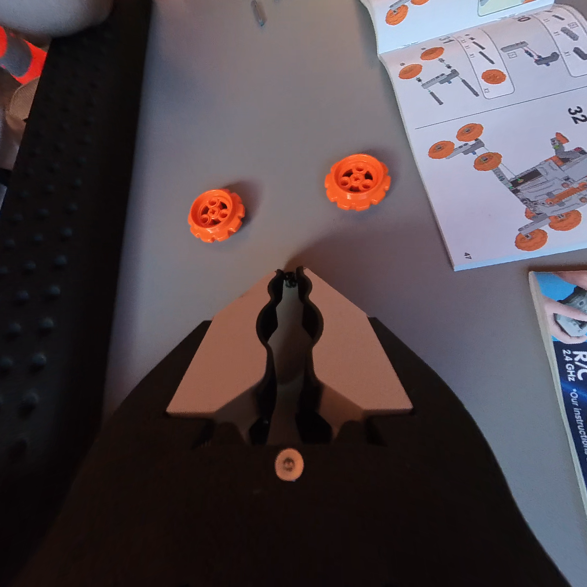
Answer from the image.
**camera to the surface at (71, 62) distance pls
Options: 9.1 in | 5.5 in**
9.1 in

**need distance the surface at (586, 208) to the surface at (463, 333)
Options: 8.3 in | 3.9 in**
3.9 in

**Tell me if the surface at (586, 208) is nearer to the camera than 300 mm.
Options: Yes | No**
Yes

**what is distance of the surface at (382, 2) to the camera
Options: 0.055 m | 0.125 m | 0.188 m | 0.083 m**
0.188 m

